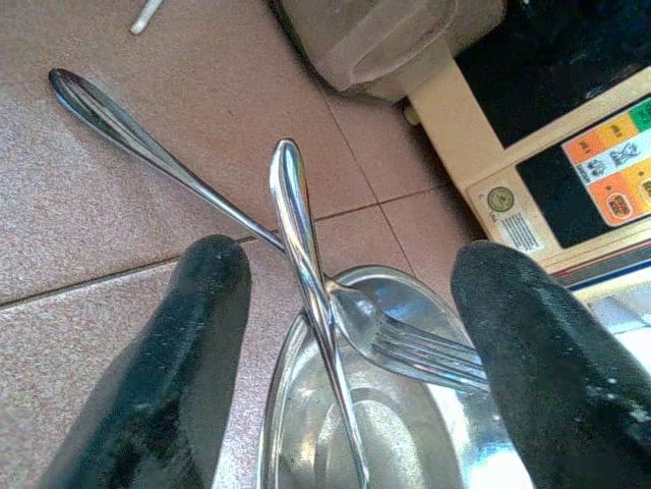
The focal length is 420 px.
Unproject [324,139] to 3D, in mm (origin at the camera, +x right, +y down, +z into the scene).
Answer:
(-3, -65, 253)

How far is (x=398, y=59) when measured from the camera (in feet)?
0.855

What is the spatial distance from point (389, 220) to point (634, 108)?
168 millimetres

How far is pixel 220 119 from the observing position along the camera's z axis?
7.57 inches

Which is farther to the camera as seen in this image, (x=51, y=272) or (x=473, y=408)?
(x=473, y=408)

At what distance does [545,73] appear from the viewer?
10.86 inches

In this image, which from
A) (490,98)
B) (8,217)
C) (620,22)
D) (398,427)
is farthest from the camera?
(490,98)

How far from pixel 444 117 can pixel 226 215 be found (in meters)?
0.217

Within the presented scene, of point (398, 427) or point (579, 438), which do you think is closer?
point (579, 438)

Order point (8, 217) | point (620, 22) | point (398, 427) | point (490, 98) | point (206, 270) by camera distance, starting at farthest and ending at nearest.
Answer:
point (490, 98) → point (620, 22) → point (398, 427) → point (8, 217) → point (206, 270)

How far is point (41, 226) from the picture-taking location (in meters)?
0.119

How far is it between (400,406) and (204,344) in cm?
15.2

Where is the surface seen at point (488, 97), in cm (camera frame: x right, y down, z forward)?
(11.7, -10.7, 29.8)

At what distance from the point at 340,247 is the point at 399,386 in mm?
77

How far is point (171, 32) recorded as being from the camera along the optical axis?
0.191 m

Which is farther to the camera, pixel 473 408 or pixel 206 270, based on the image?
pixel 473 408

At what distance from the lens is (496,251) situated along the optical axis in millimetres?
92

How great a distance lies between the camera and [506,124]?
296 millimetres

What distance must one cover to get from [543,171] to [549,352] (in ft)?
0.865

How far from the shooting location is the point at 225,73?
0.208 m

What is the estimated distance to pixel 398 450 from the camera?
0.606ft

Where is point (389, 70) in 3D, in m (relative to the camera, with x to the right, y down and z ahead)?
(0.039, -0.112, 0.264)

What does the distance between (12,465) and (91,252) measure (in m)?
0.058
